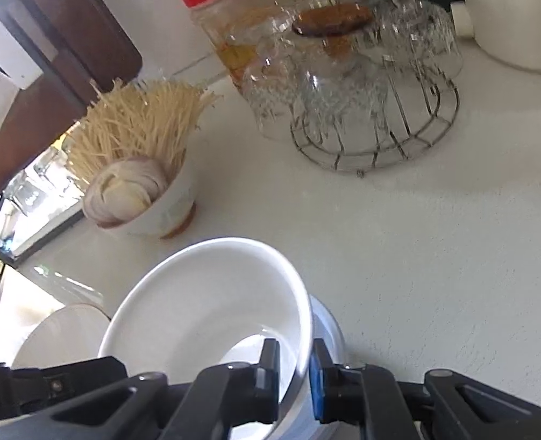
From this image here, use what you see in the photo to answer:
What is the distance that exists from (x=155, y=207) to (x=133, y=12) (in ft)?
1.057

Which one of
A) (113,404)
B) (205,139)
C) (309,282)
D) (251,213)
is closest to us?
(113,404)

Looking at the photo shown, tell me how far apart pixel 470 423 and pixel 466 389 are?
0.063ft

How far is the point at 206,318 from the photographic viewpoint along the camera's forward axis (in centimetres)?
19.0

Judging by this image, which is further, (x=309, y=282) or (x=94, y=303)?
(x=94, y=303)

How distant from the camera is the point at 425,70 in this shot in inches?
14.78

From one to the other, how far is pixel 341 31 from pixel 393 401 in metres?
0.233

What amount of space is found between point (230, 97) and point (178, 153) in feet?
0.672

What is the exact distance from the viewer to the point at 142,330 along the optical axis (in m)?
0.184

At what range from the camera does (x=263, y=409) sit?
93mm

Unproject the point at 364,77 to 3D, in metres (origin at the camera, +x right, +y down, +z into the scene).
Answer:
(0.068, -0.106, 0.276)

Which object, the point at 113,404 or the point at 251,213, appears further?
the point at 251,213

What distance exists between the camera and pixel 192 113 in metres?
0.360

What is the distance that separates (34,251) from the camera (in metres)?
0.533

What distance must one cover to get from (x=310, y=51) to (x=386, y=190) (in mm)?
126

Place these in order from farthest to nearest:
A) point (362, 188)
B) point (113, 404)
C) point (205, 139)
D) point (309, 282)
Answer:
point (205, 139) > point (362, 188) > point (309, 282) > point (113, 404)

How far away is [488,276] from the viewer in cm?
23.4

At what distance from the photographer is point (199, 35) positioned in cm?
51.8

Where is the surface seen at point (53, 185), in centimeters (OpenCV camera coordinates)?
(-33.4, -5.8, 54.9)

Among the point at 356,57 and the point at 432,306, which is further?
the point at 356,57

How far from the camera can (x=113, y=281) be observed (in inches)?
15.83

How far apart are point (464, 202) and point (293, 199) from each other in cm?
14.9

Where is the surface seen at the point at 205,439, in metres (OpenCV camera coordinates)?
(-0.012, 0.037, 0.060)
